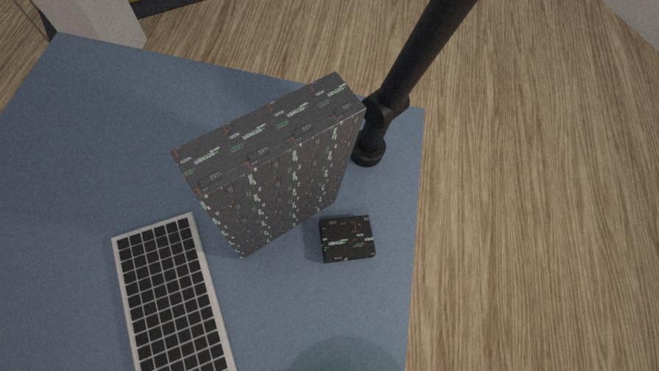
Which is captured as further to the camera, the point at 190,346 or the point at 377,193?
the point at 377,193

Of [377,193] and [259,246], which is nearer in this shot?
[259,246]

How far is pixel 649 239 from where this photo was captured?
160.1cm

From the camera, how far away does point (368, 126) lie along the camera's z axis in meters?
0.57

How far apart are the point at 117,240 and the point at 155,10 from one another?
1.76 meters

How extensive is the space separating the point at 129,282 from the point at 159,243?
0.07m

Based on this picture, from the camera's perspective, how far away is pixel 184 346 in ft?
1.63

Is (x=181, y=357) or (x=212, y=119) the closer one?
(x=181, y=357)

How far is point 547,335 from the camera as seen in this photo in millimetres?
1382

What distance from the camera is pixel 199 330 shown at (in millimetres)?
507

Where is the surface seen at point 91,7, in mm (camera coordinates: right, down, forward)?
(-944, -705, 1342)

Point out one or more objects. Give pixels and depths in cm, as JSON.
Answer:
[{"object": "box", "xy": [274, 163], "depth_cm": 33.5}, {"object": "keyboard", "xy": [171, 299], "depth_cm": 52.0}]

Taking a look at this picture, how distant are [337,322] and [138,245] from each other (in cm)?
34.3

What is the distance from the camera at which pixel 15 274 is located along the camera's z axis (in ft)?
1.73

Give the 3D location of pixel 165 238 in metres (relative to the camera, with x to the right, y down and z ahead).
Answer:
(-0.268, 0.086, 0.554)

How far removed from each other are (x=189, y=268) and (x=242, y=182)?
29.1 cm

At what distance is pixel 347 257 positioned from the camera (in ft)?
1.84

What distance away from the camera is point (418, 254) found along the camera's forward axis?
4.788ft
